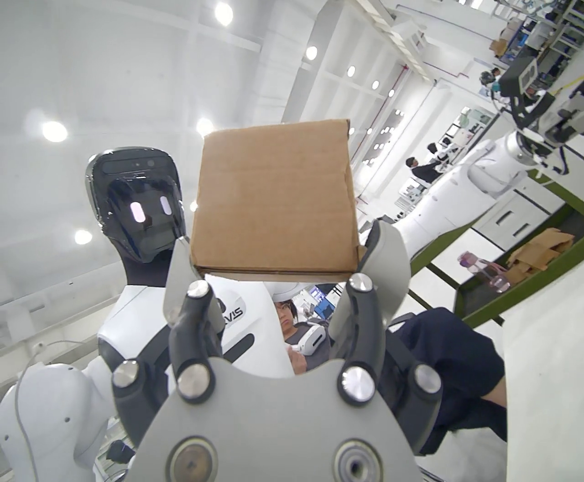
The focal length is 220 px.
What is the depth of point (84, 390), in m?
0.269
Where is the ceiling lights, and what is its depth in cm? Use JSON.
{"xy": [54, 130], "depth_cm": 251.9}
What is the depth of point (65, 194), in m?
3.027
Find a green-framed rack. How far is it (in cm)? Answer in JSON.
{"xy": [484, 312], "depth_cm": 64.8}
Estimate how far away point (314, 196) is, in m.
0.102
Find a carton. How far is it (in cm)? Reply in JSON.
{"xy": [273, 196], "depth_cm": 10.4}
